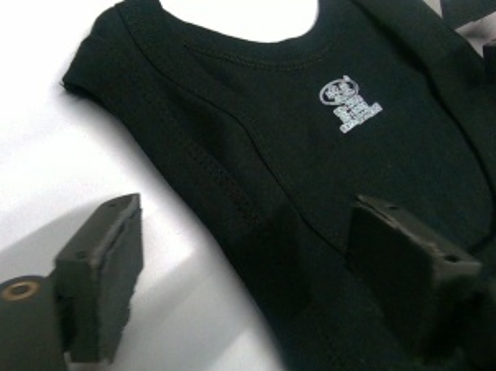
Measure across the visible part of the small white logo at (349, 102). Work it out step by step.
Physical size ~ 2.3 cm
Edge pixels: (334, 80), (363, 122)
Apparent size = sqrt((363 - 334)**2 + (122 - 80)**2) = 51 px
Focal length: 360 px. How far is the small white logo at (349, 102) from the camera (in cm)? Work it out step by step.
Depth = focal length * physical size / apparent size = 360 * 2.3 / 51 = 16.2 cm
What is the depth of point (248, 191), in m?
0.124
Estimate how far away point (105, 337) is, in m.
0.067
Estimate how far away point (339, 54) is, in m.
0.169
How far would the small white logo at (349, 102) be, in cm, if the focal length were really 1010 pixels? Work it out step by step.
Depth = focal length * physical size / apparent size = 1010 * 2.3 / 51 = 45.5 cm
